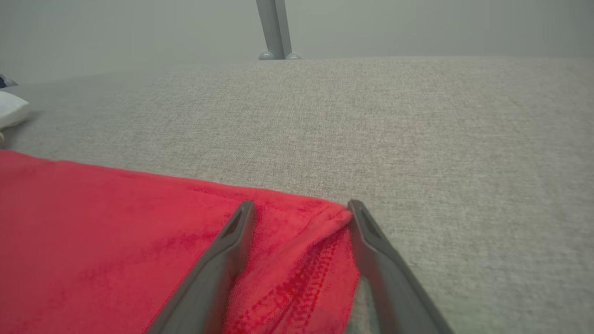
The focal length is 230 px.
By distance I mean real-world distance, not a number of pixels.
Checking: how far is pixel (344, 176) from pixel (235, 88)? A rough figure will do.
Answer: About 12cm.
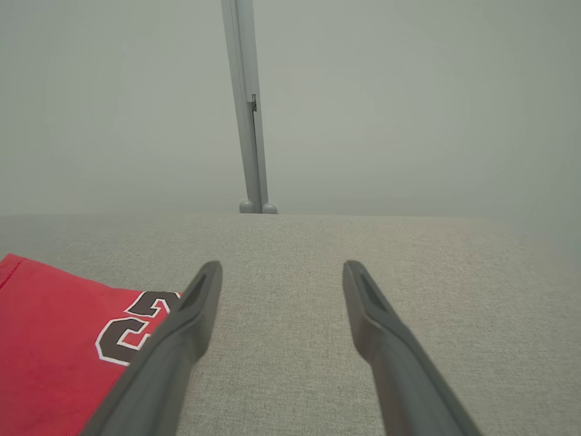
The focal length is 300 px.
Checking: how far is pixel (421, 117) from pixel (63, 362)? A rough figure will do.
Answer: About 70cm.
